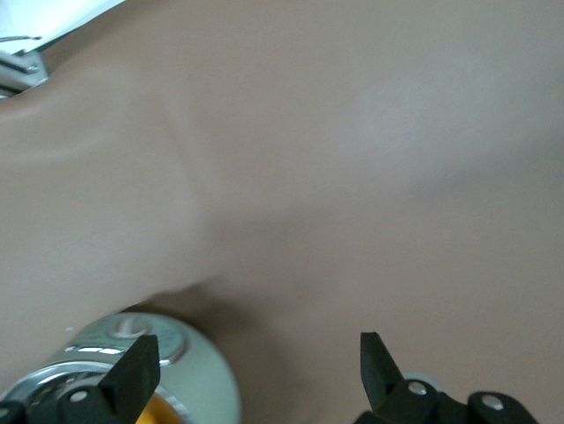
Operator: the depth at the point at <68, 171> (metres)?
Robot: About 0.441 m
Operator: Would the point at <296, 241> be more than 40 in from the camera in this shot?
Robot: No
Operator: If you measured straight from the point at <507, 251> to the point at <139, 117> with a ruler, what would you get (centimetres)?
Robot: About 47.7 cm
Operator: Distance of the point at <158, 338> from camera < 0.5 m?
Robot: Yes
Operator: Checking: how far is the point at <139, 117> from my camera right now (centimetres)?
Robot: About 42.6 cm
